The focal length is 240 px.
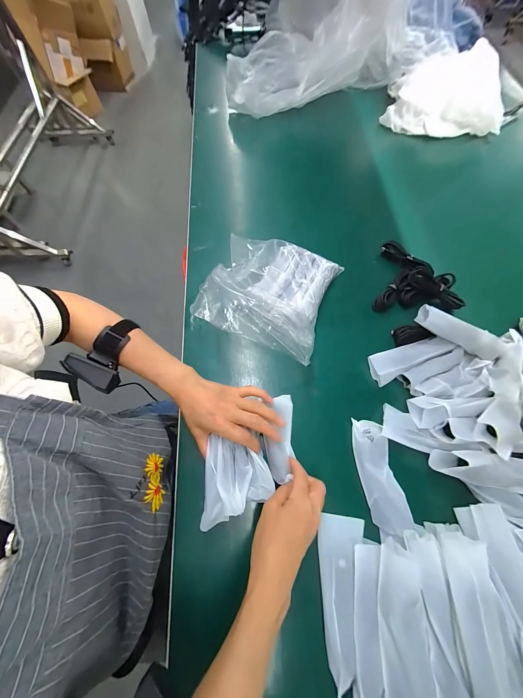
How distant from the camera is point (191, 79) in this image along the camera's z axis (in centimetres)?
100.6

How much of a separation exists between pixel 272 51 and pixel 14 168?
212.3 centimetres

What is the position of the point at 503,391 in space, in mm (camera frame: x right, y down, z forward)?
(356, 62, 357)

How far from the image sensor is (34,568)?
160 millimetres

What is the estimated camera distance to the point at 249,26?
0.91 meters

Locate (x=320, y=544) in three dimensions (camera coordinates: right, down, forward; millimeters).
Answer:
(78, 258, 319)

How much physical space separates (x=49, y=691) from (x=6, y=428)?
18.2 centimetres

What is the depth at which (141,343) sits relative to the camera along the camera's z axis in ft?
1.14

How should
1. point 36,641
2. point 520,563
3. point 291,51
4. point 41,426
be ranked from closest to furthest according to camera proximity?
1. point 36,641
2. point 41,426
3. point 520,563
4. point 291,51

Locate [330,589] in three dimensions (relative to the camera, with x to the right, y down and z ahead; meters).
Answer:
(0.083, 0.290, 0.292)

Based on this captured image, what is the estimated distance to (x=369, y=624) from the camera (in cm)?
27.4

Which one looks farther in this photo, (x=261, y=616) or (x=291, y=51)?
(x=291, y=51)

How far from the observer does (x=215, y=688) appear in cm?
19.9

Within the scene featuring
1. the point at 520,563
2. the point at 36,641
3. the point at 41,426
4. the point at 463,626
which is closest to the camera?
the point at 36,641

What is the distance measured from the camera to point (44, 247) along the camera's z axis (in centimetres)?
135.4

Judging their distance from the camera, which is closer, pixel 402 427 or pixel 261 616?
pixel 261 616

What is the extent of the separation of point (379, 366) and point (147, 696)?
1.429ft

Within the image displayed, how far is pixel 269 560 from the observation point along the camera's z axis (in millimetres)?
246

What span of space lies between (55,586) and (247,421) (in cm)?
21.0

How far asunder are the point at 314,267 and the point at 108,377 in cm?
38.3

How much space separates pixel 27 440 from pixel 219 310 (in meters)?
0.28

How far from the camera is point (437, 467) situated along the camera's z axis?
33.3 cm

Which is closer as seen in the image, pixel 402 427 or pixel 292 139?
pixel 402 427
